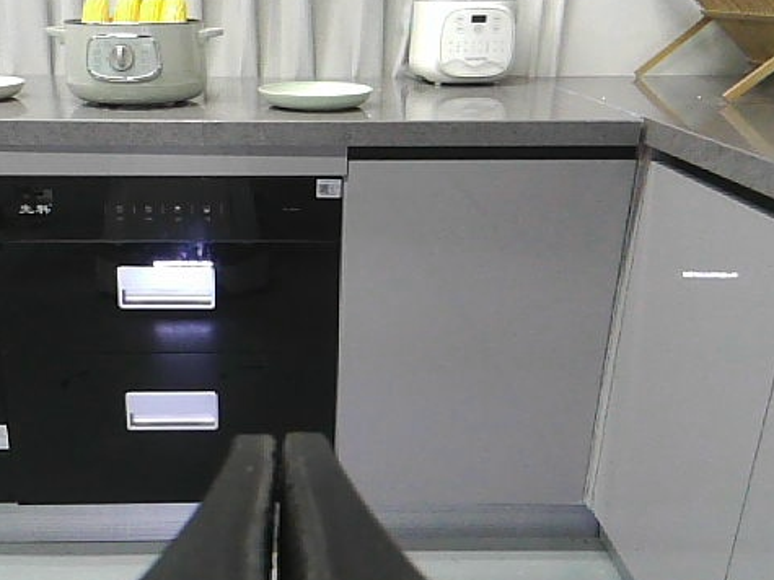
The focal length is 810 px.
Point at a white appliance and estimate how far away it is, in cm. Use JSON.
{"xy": [465, 8], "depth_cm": 160.4}
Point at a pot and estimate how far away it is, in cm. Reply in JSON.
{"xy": [127, 64], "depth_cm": 130.8}
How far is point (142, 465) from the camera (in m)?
1.505
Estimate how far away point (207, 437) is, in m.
1.483
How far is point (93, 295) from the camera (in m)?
1.376
